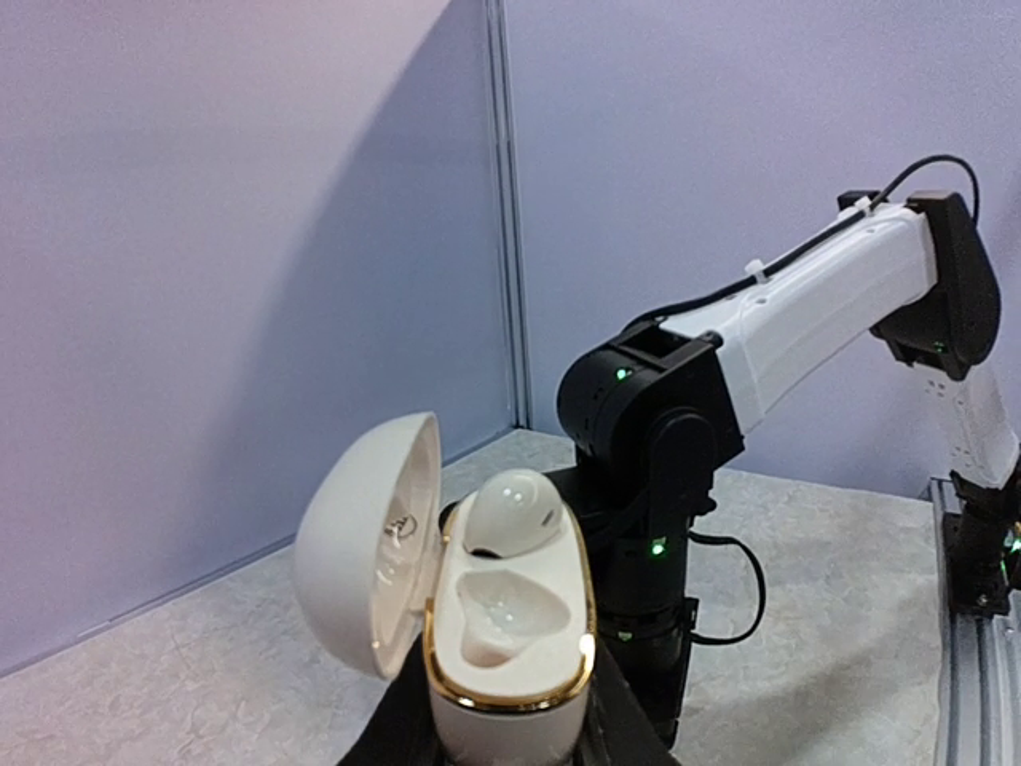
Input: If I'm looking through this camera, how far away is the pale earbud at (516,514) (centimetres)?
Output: 8.1 centimetres
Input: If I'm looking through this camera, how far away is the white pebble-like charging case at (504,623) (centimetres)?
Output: 6.8 centimetres
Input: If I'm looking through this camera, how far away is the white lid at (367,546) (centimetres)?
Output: 7.0 centimetres
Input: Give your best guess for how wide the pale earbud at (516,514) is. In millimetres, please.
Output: 15 millimetres
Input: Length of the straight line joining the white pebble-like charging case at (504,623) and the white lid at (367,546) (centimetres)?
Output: 2.1 centimetres
